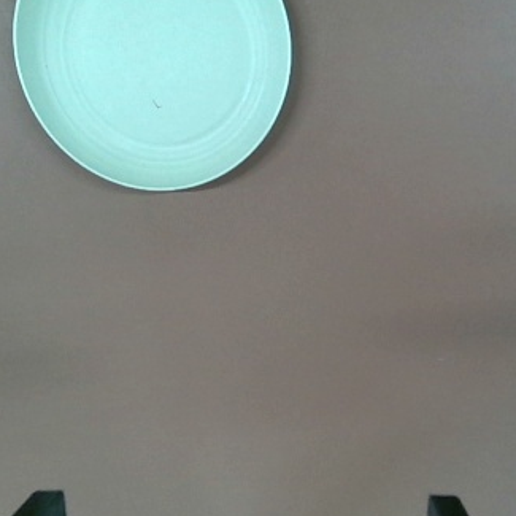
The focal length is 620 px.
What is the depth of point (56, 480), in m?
0.648
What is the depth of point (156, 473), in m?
0.647
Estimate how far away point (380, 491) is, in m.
0.659
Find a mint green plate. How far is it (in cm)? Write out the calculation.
Location: (153, 45)
Edge pixels: (15, 46), (289, 46)
Apparent size = 289 - 15 = 274 px
Actual size: about 22.5 cm
Distance = focal length * actual size / apparent size = 620 * 22.5 / 274 = 50.9 cm
